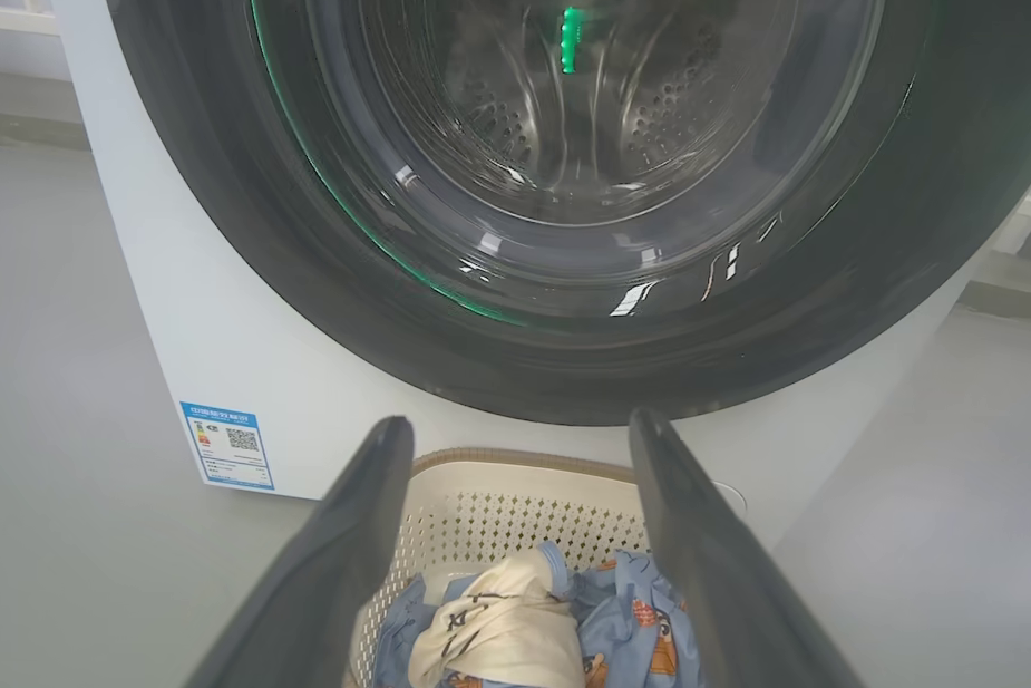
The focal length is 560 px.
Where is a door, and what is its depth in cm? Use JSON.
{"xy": [937, 221], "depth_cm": 28.8}
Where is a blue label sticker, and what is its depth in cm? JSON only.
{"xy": [229, 444], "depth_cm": 49.3}
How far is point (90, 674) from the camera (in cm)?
41.0
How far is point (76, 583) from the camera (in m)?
0.460
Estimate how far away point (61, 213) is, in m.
0.906
